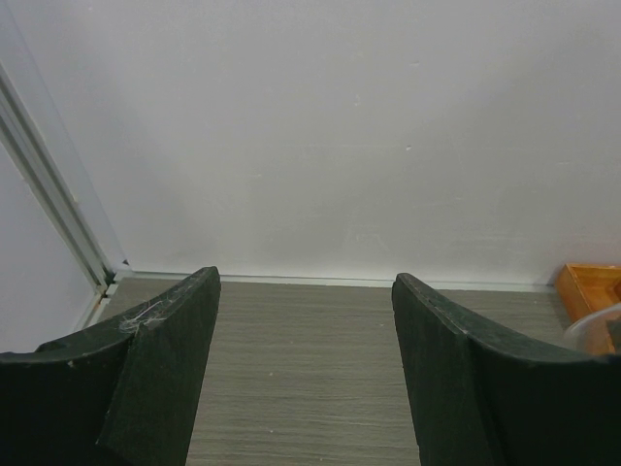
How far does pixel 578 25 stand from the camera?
37.0 centimetres

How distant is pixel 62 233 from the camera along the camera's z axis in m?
0.559

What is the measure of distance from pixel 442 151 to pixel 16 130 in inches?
20.62

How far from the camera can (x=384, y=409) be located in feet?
1.514

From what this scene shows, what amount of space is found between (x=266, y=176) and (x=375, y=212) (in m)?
0.159

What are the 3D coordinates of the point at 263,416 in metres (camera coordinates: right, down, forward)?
(-0.057, 0.220, 0.458)

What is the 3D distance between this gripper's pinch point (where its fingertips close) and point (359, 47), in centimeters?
32.9

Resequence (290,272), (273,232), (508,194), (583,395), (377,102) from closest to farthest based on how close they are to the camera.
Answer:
1. (583,395)
2. (377,102)
3. (508,194)
4. (273,232)
5. (290,272)

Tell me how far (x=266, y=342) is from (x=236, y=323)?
0.183ft

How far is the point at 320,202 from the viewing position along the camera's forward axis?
1.743 ft

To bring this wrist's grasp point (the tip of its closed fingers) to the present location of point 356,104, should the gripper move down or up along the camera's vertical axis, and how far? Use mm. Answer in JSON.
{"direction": "up", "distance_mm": 166}

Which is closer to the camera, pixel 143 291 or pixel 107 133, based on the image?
pixel 107 133

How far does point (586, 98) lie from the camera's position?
0.416 m

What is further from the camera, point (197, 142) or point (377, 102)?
point (197, 142)

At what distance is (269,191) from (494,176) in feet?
0.973

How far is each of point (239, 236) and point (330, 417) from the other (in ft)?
0.936

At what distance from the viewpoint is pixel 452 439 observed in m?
0.088

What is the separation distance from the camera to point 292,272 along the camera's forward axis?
0.628 metres

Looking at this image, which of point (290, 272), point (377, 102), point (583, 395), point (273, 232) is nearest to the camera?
point (583, 395)

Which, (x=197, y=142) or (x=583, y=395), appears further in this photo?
(x=197, y=142)

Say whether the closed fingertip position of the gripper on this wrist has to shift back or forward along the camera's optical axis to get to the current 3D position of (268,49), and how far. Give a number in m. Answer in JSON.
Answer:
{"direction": "forward", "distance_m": 0.251}

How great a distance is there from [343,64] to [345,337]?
353mm

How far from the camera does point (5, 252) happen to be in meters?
0.467

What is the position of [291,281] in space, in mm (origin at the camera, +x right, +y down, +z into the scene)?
(-31, 75, 615)

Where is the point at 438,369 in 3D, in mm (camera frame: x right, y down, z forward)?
(33, 35, 97)

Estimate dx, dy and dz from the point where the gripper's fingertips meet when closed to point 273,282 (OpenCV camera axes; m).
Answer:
(-0.058, 0.059, 0.464)

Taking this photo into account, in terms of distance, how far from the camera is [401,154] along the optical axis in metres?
0.475
